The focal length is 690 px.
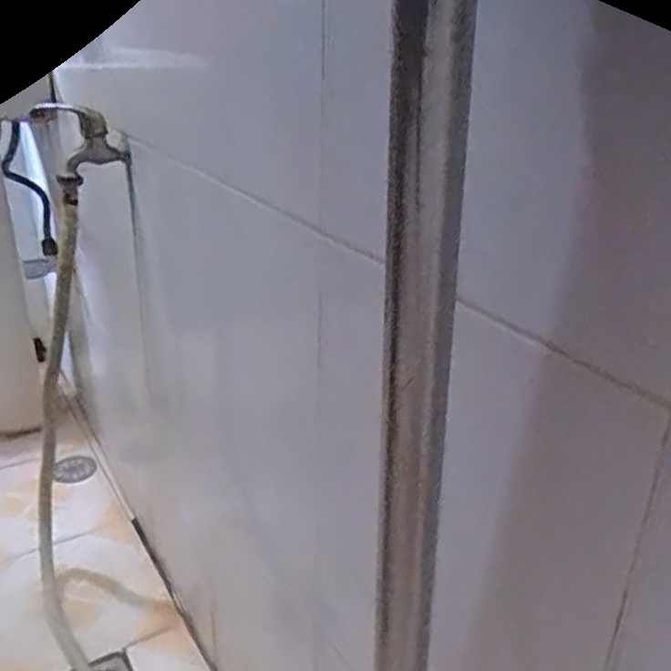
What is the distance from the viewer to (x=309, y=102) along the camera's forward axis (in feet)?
1.335

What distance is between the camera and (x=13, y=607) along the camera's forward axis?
956mm

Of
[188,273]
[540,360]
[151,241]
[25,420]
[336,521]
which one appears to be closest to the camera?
[540,360]

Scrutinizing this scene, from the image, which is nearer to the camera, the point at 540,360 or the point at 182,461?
the point at 540,360

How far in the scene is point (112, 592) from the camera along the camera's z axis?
0.983 metres

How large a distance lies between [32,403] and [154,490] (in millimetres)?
398

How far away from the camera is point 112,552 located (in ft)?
3.434

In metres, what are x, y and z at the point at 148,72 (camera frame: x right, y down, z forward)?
(-0.179, -0.251, 0.659)

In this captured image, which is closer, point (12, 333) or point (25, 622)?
point (25, 622)

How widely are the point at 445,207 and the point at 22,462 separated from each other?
3.637 ft

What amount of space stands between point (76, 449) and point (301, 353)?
0.873 m

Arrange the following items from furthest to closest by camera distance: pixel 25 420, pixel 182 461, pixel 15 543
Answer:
pixel 25 420 > pixel 15 543 > pixel 182 461

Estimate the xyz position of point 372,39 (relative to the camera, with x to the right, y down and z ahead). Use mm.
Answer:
(17, -138, 323)

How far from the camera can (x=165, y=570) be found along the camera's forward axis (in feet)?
3.311

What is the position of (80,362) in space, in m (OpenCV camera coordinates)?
(-0.453, 0.048, 1.229)

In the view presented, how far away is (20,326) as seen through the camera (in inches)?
48.58

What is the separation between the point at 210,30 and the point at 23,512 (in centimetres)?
85.9

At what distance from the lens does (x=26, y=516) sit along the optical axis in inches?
43.01

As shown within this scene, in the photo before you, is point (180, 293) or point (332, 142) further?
point (180, 293)

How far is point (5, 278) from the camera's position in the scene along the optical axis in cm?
121.9

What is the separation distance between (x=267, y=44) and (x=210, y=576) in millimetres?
625

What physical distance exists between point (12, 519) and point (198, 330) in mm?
631

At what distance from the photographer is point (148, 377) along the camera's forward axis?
0.867 metres
